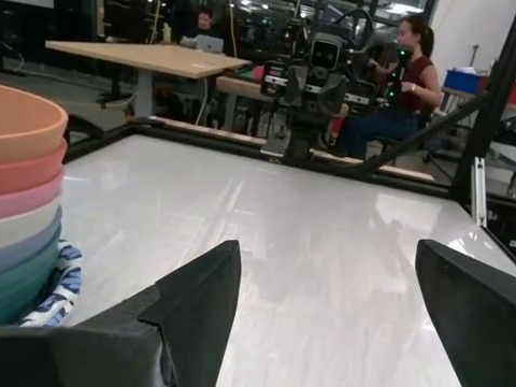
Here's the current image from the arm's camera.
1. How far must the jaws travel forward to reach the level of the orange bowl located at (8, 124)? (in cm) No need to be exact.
17 centimeters
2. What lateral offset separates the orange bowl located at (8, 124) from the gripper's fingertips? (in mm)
Left by 230 millimeters
